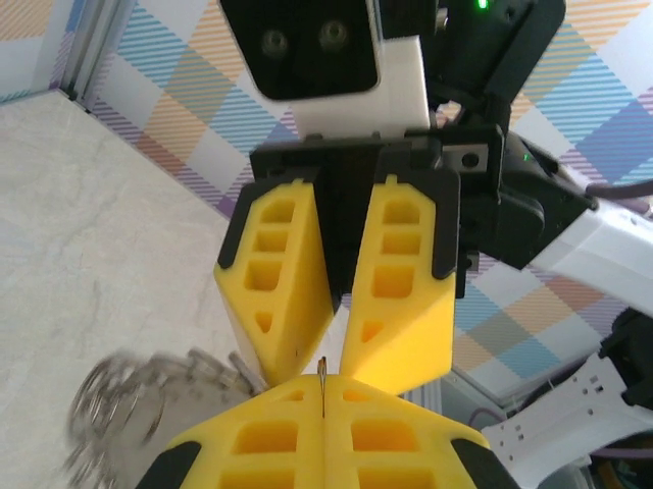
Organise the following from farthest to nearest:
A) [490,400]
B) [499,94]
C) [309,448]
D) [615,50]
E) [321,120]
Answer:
[490,400] → [615,50] → [499,94] → [321,120] → [309,448]

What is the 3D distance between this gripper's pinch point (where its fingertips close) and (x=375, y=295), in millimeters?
30

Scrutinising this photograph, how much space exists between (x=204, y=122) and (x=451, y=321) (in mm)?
645

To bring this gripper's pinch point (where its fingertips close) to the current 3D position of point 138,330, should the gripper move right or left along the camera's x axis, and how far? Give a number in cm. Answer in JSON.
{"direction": "left", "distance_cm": 20.7}

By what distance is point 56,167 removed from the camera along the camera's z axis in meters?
0.517

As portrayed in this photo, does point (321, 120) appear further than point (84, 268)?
No

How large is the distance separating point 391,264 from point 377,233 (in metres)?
0.011

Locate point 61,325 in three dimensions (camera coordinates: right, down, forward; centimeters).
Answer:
(-26.2, 8.1, 40.2)

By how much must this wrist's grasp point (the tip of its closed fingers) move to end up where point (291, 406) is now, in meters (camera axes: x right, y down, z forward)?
(-0.006, -0.005, -0.019)

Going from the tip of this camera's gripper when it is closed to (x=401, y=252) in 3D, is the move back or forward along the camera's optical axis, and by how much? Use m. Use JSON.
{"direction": "forward", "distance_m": 0.020}

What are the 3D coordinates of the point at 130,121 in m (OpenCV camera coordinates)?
(-0.330, -0.215, 0.688)

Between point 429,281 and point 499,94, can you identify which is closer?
point 429,281

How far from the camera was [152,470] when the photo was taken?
0.187 ft

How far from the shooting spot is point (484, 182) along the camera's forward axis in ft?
0.505

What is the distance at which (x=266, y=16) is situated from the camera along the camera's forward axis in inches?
4.62

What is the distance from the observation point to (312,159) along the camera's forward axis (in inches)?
5.78

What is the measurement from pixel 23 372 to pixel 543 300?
75.8 centimetres

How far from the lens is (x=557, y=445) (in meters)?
0.410

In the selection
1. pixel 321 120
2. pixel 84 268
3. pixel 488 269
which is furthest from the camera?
pixel 488 269

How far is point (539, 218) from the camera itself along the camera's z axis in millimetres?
207

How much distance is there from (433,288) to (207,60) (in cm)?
62.2

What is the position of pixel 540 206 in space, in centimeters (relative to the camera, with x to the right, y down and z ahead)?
(11.8, -2.1, 21.4)

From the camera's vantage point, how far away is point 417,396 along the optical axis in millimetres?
694

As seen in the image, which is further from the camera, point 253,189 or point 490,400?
point 490,400

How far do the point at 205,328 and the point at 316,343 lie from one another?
0.409 meters

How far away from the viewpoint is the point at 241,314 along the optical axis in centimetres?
10.6

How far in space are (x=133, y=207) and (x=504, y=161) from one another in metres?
0.496
